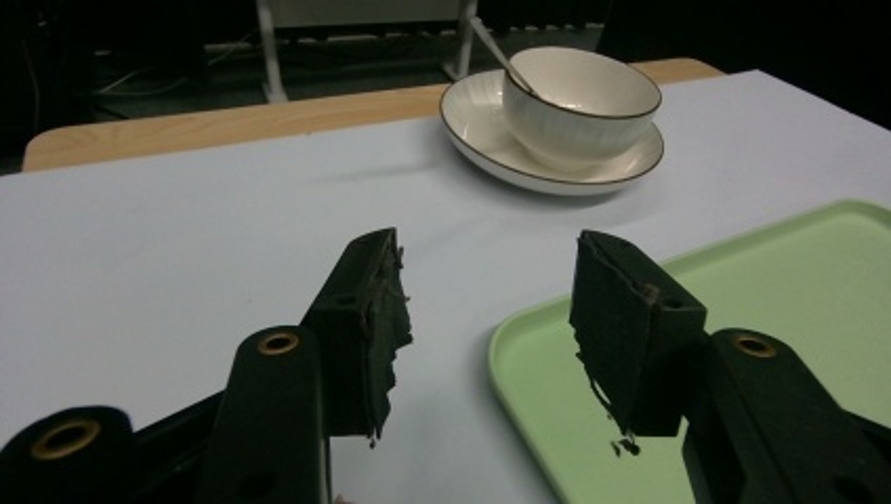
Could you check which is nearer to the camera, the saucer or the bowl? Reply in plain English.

Between the saucer and the bowl, the lens is nearest to the bowl.

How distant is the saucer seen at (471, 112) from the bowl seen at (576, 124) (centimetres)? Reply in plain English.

The distance separating the bowl seen at (576, 124) and the saucer seen at (471, 112) is roughly 12.7 centimeters.

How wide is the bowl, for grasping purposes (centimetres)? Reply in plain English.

The physical width of the bowl comes out to 10.4 centimeters.

